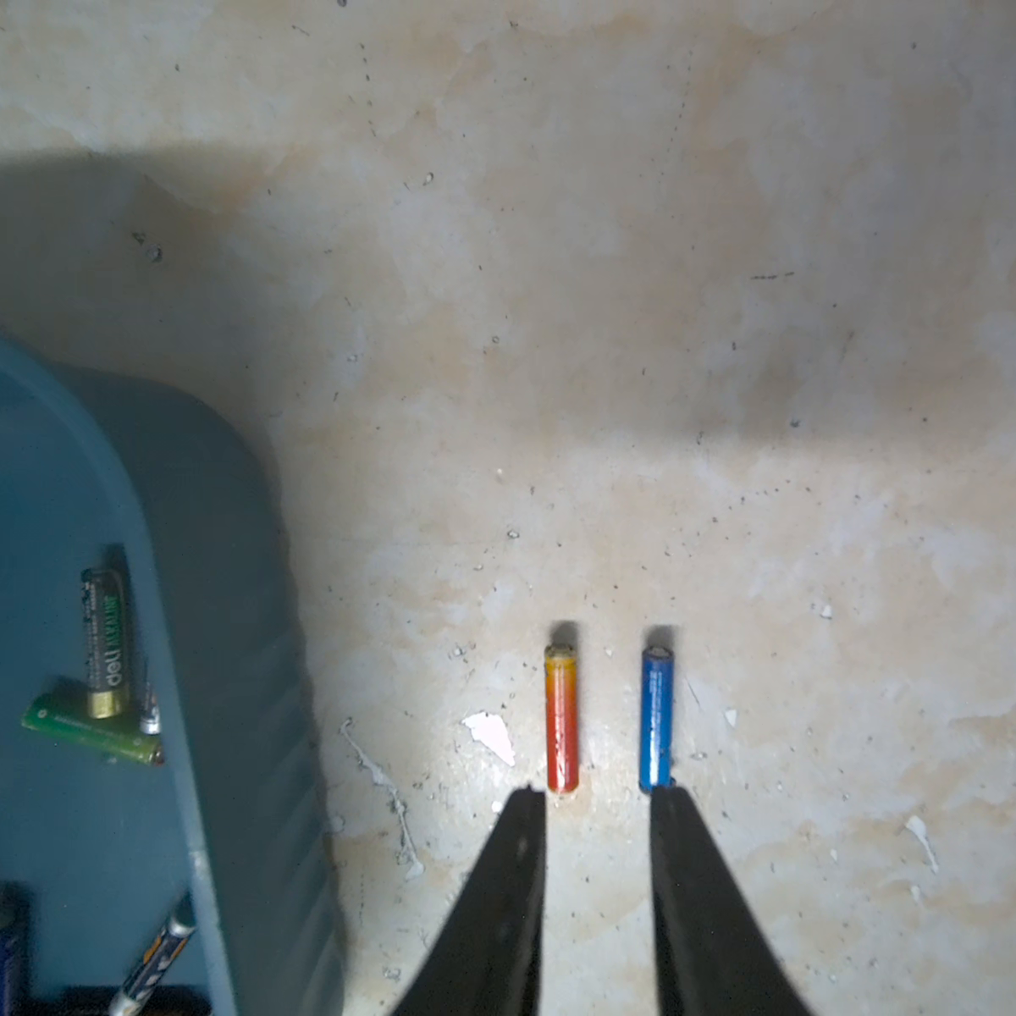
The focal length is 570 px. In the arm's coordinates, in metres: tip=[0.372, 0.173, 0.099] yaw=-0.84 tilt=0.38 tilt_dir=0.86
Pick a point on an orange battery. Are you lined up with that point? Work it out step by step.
Orange battery: pixel (558, 658)
Spot straight below the gripper: (586, 645)
Offset right in the image ≈ -0.008 m
Offset up in the image ≈ -0.001 m
Image right, in the arm's axes = (cos(yaw), sin(yaw)) = (cos(-0.84), sin(-0.84)) = (0.667, -0.745)
Image up, in the arm's axes = (-sin(yaw), cos(yaw)) = (0.745, 0.667)
Move = offset right × image right + offset up × image up = -0.008 × (0.667, -0.745) + (-0.001) × (0.745, 0.667) = (-0.006, 0.005) m
Goal = tip + move = (0.372, 0.173) + (-0.006, 0.005) = (0.366, 0.178) m
Distance to move = √((-0.006)² + 0.005²) = 0.008 m
Lined up (within 0.02 m)? 0.008 < 0.02, so yes
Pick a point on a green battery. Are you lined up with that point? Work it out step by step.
Green battery: pixel (101, 580)
Spot straight below the gripper: (586, 645)
Offset right in the image ≈ -0.148 m
Offset up in the image ≈ 0.020 m
Image right, in the arm's axes = (cos(yaw), sin(yaw)) = (cos(-0.84), sin(-0.84)) = (0.667, -0.745)
Image up, in the arm's axes = (-sin(yaw), cos(yaw)) = (0.745, 0.667)
Move = offset right × image right + offset up × image up = -0.148 × (0.667, -0.745) + 0.020 × (0.745, 0.667) = (-0.084, 0.124) m
Goal = tip + move = (0.372, 0.173) + (-0.084, 0.124) = (0.288, 0.297) m
Distance to move = √((-0.084)² + 0.124²) = 0.150 m
Lined up (within 0.02 m)? 0.150 ≥ 0.02, so no
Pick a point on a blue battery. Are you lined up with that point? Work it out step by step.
Blue battery: pixel (654, 661)
Spot straight below the gripper: (586, 645)
Offset right in the image ≈ 0.021 m
Offset up in the image ≈ -0.001 m
Image right, in the arm's axes = (cos(yaw), sin(yaw)) = (cos(-0.84), sin(-0.84)) = (0.667, -0.745)
Image up, in the arm's axes = (-sin(yaw), cos(yaw)) = (0.745, 0.667)
Move = offset right × image right + offset up × image up = 0.021 × (0.667, -0.745) + (-0.001) × (0.745, 0.667) = (0.013, -0.016) m
Goal = tip + move = (0.372, 0.173) + (0.013, -0.016) = (0.385, 0.157) m
Distance to move = √(0.013² + (-0.016)²) = 0.021 m
Lined up (within 0.02 m)? 0.021 ≥ 0.02, so no
